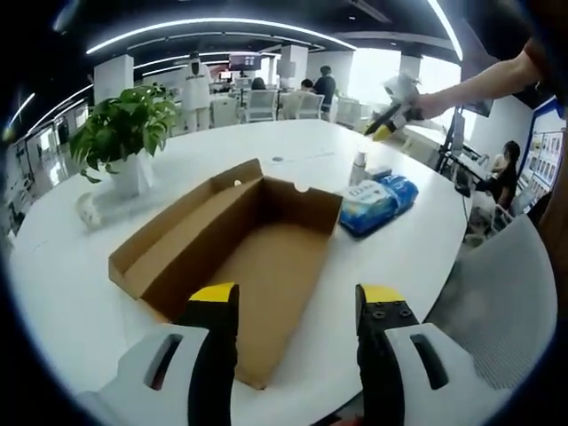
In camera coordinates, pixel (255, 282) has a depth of 26.2 cm.
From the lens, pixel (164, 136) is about 38.9 cm away.
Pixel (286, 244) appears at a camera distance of 33.0 cm.
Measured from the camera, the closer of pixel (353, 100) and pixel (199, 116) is pixel (199, 116).
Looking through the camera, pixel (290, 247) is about 32.5 cm away.
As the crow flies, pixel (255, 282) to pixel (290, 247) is 9.3 cm.
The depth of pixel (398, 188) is 42.0 cm.
